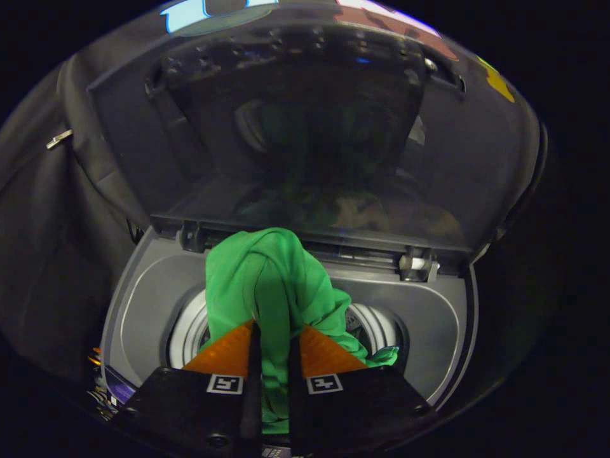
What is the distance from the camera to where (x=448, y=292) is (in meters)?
0.145

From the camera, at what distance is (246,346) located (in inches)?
3.51

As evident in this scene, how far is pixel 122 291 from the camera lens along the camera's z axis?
0.152 metres

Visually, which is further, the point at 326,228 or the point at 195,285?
the point at 195,285

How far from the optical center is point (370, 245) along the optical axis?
0.573ft

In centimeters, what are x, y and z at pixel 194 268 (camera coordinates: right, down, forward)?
(-12.0, 5.0, 20.1)

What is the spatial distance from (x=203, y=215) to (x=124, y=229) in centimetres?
87.5

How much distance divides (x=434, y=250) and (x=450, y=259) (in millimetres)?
27

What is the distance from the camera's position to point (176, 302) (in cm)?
20.3

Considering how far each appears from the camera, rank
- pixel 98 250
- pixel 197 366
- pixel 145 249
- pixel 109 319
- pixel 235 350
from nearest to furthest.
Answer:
pixel 197 366 → pixel 235 350 → pixel 109 319 → pixel 145 249 → pixel 98 250

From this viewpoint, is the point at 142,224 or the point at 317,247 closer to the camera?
the point at 317,247

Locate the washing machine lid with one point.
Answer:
(310, 127)

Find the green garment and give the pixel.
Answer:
(272, 286)

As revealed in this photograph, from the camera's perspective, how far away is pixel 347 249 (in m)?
0.176

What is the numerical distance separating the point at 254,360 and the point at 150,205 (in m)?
0.203

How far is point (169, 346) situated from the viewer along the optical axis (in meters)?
0.172

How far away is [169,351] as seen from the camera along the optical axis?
0.552 feet

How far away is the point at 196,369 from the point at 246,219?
143 millimetres

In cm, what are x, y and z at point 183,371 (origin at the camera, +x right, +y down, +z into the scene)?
(-4.6, 6.6, 5.3)
